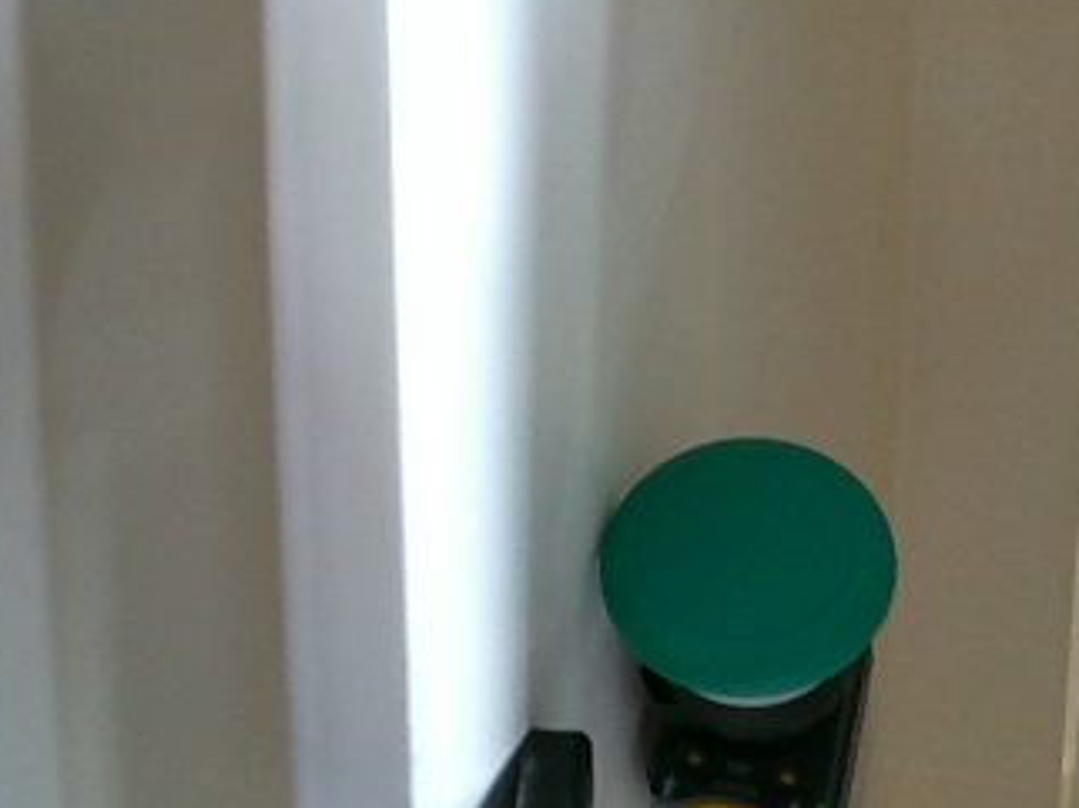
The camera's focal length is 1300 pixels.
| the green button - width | 1.6 inches. |
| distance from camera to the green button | 7.1 inches. |
